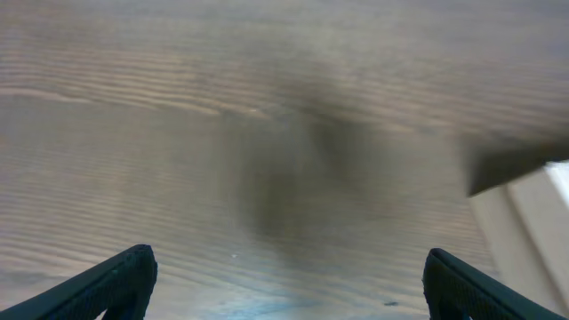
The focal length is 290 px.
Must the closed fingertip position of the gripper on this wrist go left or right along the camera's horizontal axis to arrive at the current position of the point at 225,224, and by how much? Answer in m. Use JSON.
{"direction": "left", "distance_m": 0.061}

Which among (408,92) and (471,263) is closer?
(471,263)

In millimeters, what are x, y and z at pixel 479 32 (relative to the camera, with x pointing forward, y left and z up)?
(370, -250, 167)

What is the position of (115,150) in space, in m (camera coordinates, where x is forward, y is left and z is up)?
(0.325, 0.194, 0.012)

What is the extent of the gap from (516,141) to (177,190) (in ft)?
1.220

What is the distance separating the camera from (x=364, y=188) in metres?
0.300

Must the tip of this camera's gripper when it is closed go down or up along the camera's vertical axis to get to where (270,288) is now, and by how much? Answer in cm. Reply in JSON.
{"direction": "down", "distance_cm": 8.5}

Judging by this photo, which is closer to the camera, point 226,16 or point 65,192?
point 65,192

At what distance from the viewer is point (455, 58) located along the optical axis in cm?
35.6

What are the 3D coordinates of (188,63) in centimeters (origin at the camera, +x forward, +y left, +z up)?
(36.6, 12.5, 12.4)

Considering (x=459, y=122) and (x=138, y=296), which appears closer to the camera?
(x=138, y=296)

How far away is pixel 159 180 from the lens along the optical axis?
310mm

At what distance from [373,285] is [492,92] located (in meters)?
0.264

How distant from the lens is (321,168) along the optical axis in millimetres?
310

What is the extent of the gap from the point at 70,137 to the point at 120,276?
0.332 meters

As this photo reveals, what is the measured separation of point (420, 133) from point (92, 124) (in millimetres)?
380

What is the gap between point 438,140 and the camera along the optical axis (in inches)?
12.49

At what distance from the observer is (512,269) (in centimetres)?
25.2

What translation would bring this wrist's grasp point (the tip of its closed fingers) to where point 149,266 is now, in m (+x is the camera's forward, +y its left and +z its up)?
(0.002, 0.045, -0.002)

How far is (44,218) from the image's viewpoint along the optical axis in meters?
0.298

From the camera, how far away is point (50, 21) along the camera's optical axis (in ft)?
1.315

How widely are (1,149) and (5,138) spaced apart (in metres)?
0.015

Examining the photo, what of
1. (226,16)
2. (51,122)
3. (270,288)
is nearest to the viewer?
(270,288)

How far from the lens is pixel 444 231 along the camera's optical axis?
0.282 metres

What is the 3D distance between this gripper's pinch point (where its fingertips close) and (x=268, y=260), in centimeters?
19.3

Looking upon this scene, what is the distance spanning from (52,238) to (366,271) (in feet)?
1.036

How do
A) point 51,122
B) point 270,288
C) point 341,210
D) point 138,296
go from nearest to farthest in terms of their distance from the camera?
1. point 138,296
2. point 270,288
3. point 341,210
4. point 51,122
